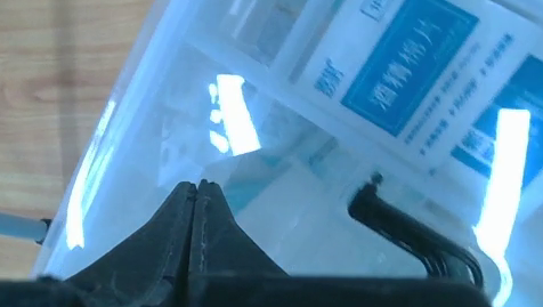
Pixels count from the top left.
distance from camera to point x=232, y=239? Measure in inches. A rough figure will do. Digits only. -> 4
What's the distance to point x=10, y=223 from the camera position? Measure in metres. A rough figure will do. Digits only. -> 0.29
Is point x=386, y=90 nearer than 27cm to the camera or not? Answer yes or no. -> yes
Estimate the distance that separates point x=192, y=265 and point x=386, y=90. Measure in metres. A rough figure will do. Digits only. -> 0.09
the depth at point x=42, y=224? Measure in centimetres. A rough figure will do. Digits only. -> 31
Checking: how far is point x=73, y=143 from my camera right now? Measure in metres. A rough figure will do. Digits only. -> 0.32
